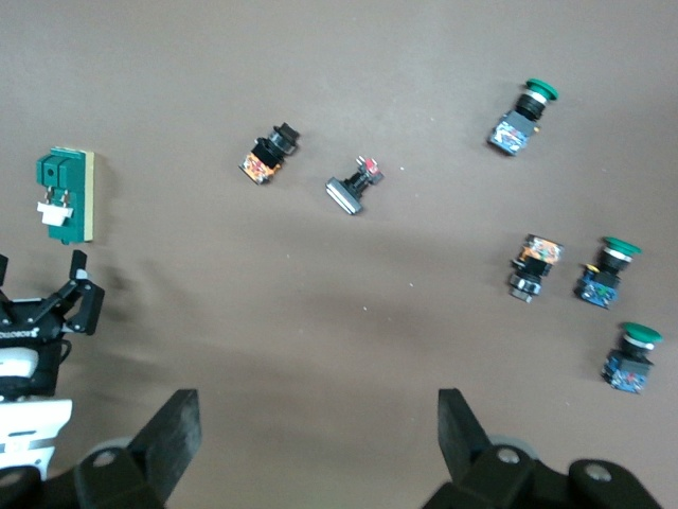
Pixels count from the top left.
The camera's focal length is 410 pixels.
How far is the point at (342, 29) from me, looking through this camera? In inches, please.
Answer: 19 inches
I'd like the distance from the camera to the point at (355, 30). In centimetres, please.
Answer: 47 centimetres
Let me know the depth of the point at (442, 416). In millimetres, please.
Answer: 141 millimetres
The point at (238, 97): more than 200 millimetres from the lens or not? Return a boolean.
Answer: true
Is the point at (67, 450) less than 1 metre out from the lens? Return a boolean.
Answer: true
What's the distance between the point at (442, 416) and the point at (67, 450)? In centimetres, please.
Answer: 74 centimetres
